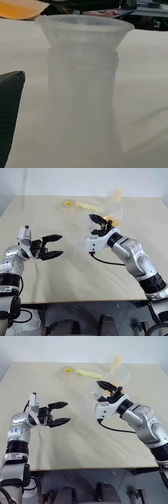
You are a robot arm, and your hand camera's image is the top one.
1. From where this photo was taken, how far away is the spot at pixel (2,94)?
It's about 77 mm away.
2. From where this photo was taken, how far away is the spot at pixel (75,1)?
It's about 187 mm away.
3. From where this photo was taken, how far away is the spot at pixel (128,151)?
It's about 273 mm away.
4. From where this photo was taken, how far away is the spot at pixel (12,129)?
It's about 89 mm away.
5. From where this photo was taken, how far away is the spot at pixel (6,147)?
It's about 82 mm away.
